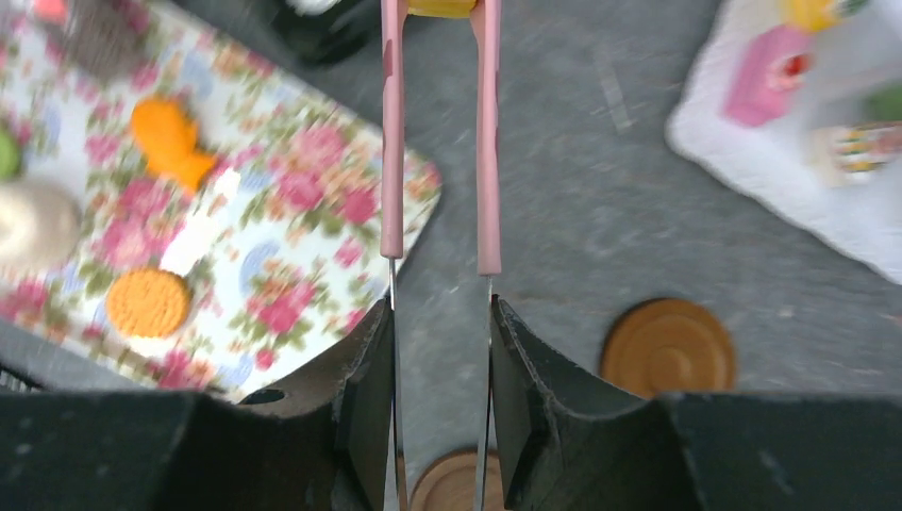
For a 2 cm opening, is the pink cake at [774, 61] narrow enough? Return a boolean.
false
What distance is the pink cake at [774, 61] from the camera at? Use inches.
about 13.1 in
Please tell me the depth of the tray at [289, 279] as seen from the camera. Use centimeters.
about 31.3 cm
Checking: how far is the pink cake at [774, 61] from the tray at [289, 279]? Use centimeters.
about 38.1 cm
